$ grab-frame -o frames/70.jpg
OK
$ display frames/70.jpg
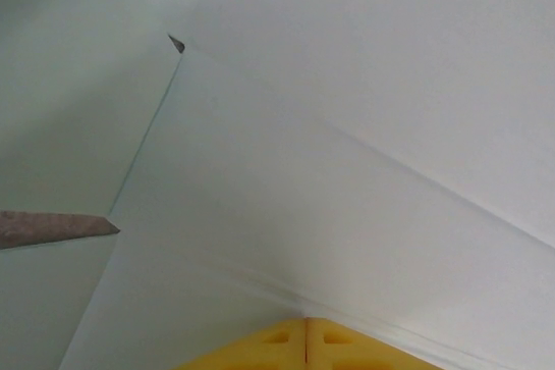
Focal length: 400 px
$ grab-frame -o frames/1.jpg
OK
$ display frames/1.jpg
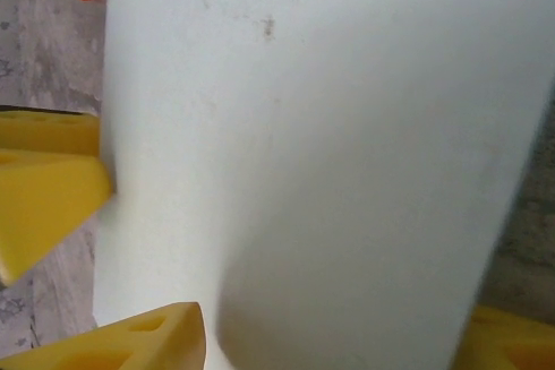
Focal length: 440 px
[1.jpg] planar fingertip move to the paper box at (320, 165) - 0.0 in to the right / 1.4 in up
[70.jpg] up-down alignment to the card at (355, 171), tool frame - 1.4 in up
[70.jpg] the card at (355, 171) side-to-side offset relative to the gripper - 0.5 in to the right
